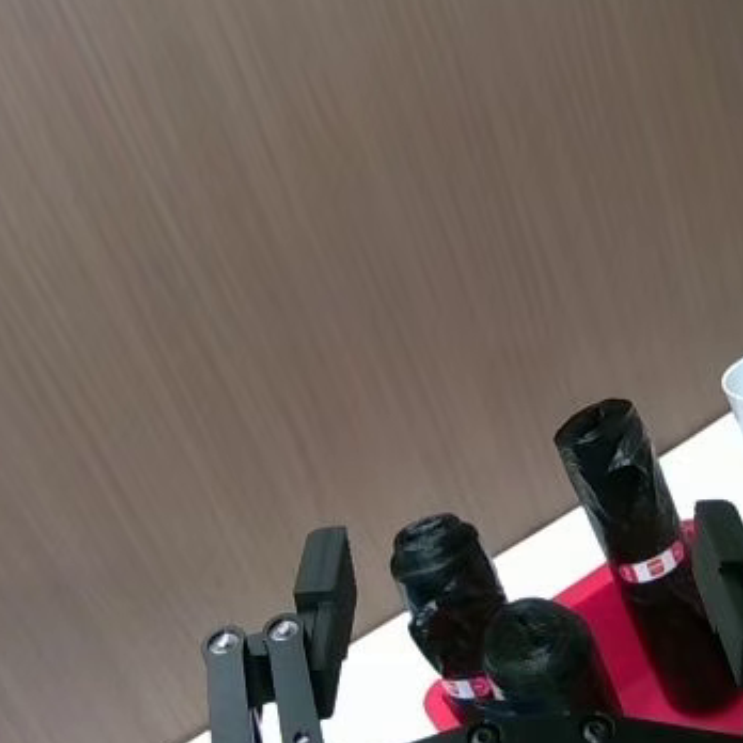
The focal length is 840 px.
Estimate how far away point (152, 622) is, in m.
0.514
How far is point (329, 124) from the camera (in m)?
0.523
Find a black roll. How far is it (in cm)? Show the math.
Pixel: (543, 662)
Endpoints: (485, 656), (598, 656)
Size in pixels = 598 − 485 = 113 px
Real size ≈ 3.8 cm
Distance from the camera = focal length × real size ÷ size in pixels = 840 × 3.8 ÷ 113 = 28.2 cm
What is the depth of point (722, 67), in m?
0.647
